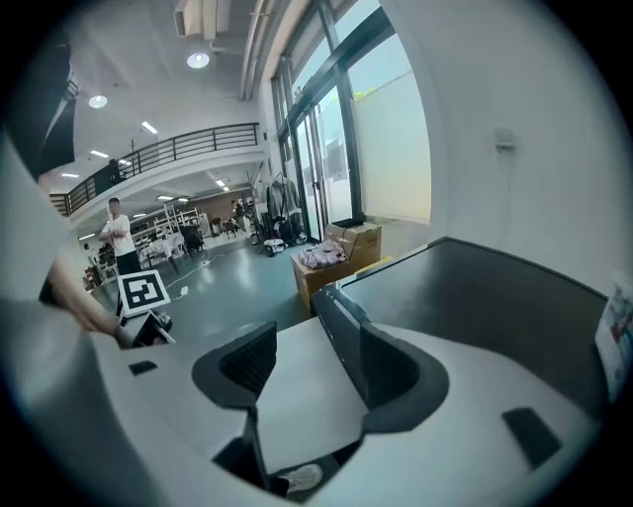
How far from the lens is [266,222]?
11.266 ft

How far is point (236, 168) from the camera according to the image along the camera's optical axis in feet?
14.12

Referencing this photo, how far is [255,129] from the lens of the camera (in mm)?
3698

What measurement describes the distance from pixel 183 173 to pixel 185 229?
5.368 feet

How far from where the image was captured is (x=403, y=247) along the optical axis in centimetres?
124.7

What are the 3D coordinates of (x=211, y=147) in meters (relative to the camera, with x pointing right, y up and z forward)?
(-3.020, 3.014, 3.338)

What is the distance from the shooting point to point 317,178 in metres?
2.17

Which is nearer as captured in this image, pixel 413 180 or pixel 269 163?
pixel 413 180

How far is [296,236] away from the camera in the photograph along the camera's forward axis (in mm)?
3104

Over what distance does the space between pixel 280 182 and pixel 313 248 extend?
1928 mm

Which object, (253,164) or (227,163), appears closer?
(227,163)

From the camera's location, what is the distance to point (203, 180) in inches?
162.22

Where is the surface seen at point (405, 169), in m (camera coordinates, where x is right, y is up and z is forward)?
(0.729, 0.644, 1.009)

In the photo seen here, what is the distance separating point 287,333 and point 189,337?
158.2cm

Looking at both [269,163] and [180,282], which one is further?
[269,163]

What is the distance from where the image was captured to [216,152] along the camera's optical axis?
339.1 cm

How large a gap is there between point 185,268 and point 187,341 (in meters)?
2.34

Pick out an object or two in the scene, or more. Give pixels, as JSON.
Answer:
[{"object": "drawer", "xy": [287, 396]}]
